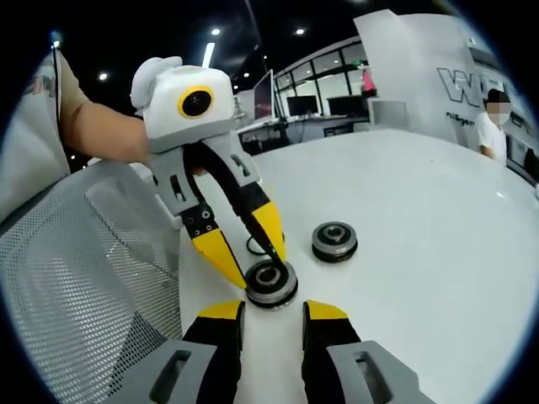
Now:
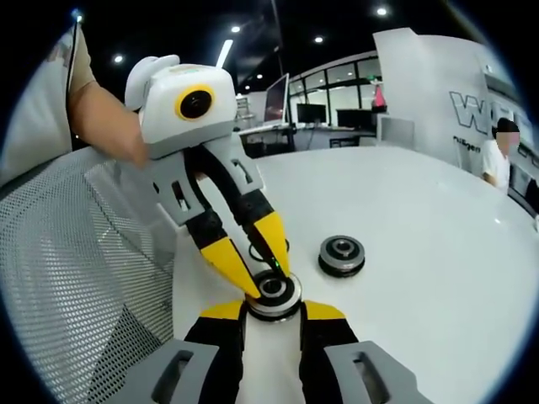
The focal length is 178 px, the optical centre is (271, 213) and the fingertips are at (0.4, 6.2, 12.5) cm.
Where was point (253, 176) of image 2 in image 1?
[250, 169]
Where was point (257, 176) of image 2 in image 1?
[253, 169]
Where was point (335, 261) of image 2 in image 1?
[327, 247]
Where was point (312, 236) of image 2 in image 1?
[305, 225]
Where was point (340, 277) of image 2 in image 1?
[334, 262]
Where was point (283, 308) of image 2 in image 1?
[279, 294]
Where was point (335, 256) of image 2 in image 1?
[327, 242]
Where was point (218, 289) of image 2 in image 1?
[220, 285]
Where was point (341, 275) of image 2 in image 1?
[334, 260]
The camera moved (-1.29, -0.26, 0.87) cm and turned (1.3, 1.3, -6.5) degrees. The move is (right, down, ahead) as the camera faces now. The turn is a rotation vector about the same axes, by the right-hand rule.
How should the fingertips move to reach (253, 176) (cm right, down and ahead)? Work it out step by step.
In image 1: (250, 169)
Lens distortion: small
Corrected for the turn = (250, 169) rotated by (-1.3, -1.3, 6.5) degrees = (251, 171)
Shift in y = 171 − 176 = -5 px, too small to triangulate
Estimated depth ≈ 13.2 cm
Right of the camera = (x − centre x) × depth ÷ focal length = (253 − 271) × 13.2 ÷ 178 = -1.3 cm
Down from the camera = (y − centre y) × depth ÷ focal length = (176 − 213) × 13.2 ÷ 178 = -2.7 cm
From the fingertips = (right, down, depth) − fingertips = (-1.3, -2.7, 13.2) − (0.4, 6.2, 12.5) = (-1.7, -8.9, 0.7) cm
Between the fingers? no
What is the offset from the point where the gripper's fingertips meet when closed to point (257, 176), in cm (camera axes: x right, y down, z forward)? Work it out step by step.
In image 1: (253, 169)
Lens distortion: small
Corrected for the turn = (253, 169) rotated by (-1.3, -1.3, 6.5) degrees = (254, 171)
Shift in y = 171 − 176 = -5 px, too small to triangulate
Estimated depth ≈ 13.3 cm
Right of the camera = (x − centre x) × depth ÷ focal length = (257 − 271) × 13.3 ÷ 178 = -1.0 cm
Down from the camera = (y − centre y) × depth ÷ focal length = (176 − 213) × 13.3 ÷ 178 = -2.8 cm
From the fingertips = (right, down, depth) − fingertips = (-1.0, -2.8, 13.3) − (0.4, 6.2, 12.5) = (-1.4, -9.0, 0.8) cm
Between the fingers? no
